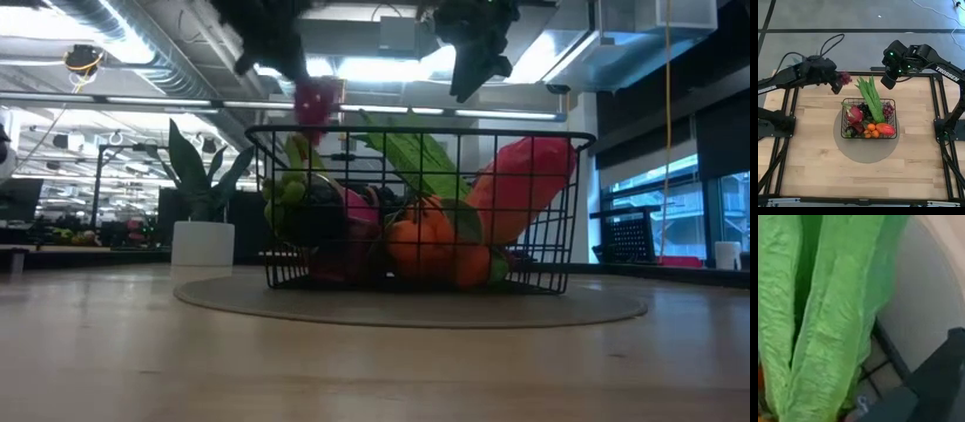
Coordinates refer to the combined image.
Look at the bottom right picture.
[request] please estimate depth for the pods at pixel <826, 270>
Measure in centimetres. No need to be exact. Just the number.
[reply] 20
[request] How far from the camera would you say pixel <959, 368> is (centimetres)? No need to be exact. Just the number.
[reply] 8
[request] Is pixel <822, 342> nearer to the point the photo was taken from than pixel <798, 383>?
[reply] yes
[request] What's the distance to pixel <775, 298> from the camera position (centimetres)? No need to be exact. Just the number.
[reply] 23
